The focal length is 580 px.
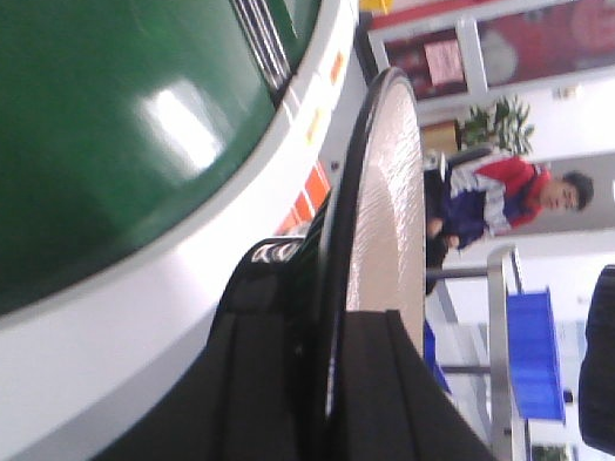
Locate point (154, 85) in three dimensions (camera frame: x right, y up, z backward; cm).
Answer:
(-12.7, 12.1, -47.9)

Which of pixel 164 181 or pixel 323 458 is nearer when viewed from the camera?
pixel 323 458

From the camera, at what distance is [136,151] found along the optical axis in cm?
44.8

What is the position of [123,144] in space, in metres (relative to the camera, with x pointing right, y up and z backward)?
(-0.139, 0.065, -0.435)

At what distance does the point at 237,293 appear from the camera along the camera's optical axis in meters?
0.142

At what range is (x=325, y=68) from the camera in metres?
0.746

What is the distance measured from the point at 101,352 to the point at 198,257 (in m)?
0.097

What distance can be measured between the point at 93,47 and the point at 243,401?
1.293 feet

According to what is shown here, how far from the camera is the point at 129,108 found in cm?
44.7

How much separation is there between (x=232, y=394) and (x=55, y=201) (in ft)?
1.069

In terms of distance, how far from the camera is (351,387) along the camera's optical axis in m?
0.089

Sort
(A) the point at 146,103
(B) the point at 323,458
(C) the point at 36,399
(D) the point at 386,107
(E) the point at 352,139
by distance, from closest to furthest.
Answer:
(B) the point at 323,458, (E) the point at 352,139, (D) the point at 386,107, (C) the point at 36,399, (A) the point at 146,103

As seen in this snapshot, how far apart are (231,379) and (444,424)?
0.103 feet

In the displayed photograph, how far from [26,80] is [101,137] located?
6.8 centimetres

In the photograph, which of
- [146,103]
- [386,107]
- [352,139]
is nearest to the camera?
[352,139]

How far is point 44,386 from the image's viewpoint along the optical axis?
0.349 metres

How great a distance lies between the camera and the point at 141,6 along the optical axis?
1.554 feet

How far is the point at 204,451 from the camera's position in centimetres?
7.2

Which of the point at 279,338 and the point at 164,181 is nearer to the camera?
the point at 279,338

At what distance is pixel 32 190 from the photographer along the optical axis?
0.356m

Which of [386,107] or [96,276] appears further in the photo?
[96,276]

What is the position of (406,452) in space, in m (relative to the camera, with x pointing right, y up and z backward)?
(0.013, -0.029, -0.076)

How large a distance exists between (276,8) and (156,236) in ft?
1.313
